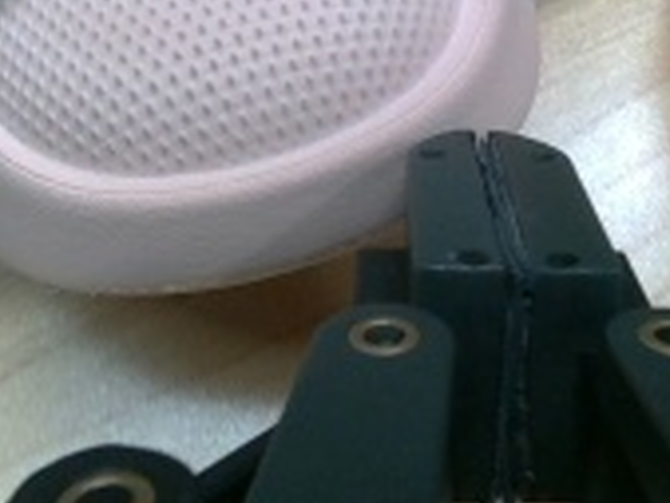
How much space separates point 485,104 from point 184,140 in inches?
1.50

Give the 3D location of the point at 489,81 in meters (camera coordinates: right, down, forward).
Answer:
(0.020, -0.022, 0.107)

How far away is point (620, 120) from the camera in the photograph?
146mm

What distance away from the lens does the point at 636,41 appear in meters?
0.152

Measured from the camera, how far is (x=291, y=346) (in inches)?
5.29

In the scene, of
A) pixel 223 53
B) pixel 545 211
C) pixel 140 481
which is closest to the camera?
pixel 140 481

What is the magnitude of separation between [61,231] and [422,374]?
59 mm

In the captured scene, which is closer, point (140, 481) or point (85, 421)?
point (140, 481)

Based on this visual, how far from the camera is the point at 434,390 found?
68 mm

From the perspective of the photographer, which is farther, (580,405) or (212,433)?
(212,433)

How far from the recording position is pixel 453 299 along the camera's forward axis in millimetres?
80

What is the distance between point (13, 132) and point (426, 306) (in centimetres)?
6.2

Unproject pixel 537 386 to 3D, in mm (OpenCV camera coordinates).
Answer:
(19, 13, 81)

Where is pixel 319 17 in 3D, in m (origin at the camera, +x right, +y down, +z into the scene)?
(-0.002, -0.030, 0.111)

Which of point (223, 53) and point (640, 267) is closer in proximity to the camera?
point (223, 53)

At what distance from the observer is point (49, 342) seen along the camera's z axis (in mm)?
136

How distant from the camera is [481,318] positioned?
80 millimetres

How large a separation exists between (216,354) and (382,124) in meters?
0.050

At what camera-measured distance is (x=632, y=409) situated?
6.6 centimetres

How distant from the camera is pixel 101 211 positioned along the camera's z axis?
4.27 inches

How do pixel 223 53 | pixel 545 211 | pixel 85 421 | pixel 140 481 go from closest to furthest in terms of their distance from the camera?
pixel 140 481, pixel 545 211, pixel 223 53, pixel 85 421

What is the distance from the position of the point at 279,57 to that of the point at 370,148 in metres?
0.019
